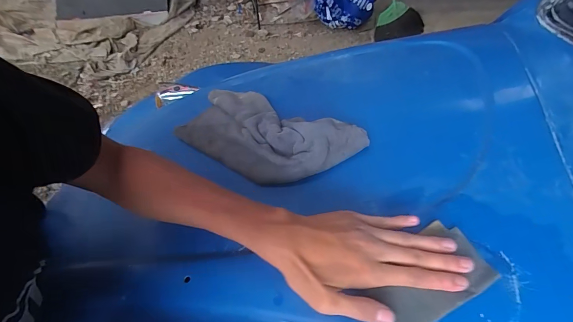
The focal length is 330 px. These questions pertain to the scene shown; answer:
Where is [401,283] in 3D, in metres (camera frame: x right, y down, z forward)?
(0.108, 0.115, 0.308)

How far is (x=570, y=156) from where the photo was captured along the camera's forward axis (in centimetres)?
37.7

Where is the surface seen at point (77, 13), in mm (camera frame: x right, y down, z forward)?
(-1360, -961, 2140)

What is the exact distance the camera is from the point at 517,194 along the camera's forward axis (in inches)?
14.03

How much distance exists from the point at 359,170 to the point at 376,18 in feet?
6.216

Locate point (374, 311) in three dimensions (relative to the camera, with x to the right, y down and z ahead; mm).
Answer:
(78, 132, 289)

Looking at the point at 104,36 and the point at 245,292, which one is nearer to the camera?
the point at 245,292

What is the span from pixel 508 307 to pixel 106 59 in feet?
7.494

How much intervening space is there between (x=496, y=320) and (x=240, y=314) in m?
0.236

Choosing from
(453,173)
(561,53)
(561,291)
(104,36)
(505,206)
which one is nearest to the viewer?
(561,291)

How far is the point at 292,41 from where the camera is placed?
7.253ft

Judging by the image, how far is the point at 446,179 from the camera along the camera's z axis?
0.390 m

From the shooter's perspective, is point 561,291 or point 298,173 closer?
point 561,291

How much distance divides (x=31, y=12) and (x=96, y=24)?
21.67 inches

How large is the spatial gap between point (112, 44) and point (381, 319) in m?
2.338

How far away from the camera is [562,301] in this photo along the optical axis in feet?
0.938

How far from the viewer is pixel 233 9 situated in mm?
2365

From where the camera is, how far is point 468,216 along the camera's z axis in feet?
1.153

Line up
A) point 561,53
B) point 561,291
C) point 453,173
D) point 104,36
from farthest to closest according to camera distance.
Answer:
point 104,36
point 561,53
point 453,173
point 561,291

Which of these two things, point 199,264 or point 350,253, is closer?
point 350,253

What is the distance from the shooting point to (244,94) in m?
0.593

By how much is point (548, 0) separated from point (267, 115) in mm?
529

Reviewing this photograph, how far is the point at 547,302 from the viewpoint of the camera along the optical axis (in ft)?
0.941
